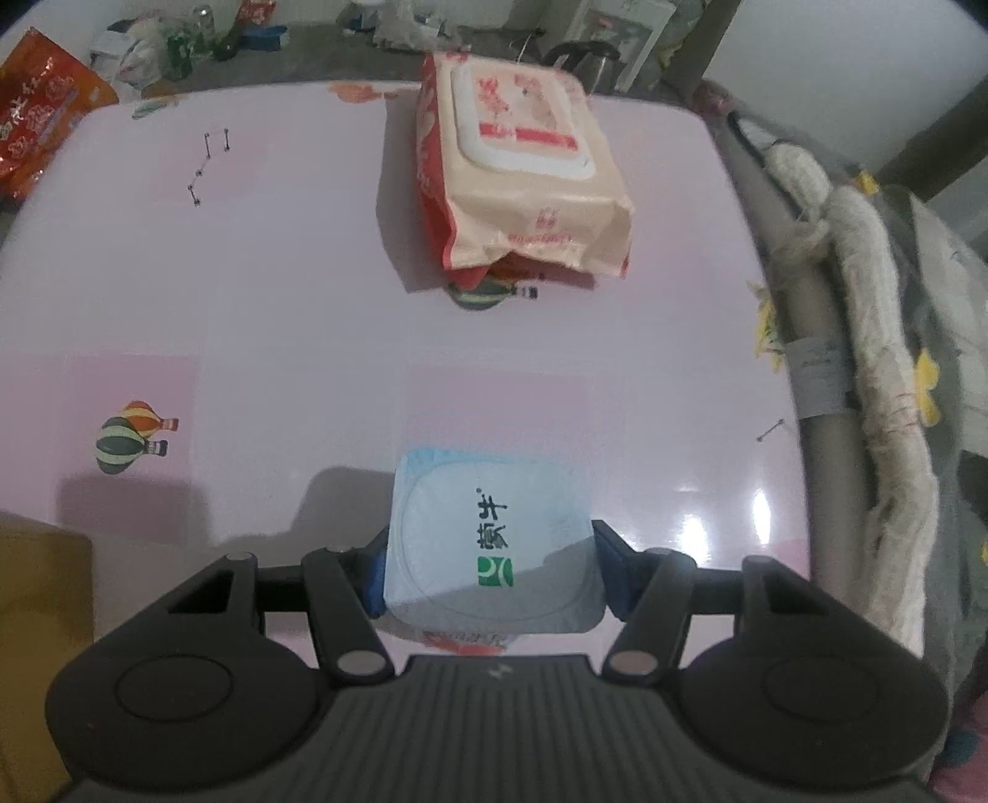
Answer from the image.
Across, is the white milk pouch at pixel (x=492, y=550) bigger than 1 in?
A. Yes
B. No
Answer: A
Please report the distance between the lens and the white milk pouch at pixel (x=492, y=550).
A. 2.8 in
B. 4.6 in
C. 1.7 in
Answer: B
